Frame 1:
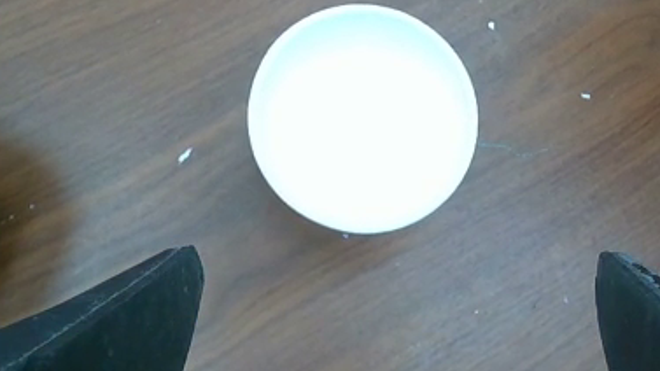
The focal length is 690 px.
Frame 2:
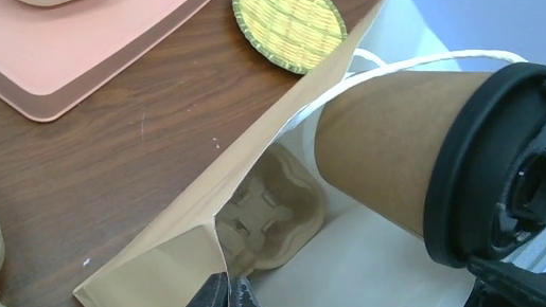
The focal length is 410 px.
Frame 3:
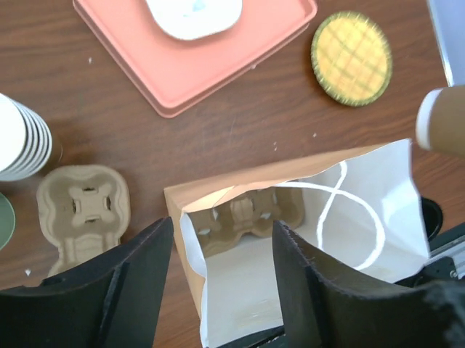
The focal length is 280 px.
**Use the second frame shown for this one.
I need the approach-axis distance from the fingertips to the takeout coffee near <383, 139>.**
5.9 cm or so.

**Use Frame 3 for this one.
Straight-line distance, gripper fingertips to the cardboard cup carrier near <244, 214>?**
That's about 31.5 cm.

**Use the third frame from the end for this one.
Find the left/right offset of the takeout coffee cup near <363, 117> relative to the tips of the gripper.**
That's 1.8 cm left.

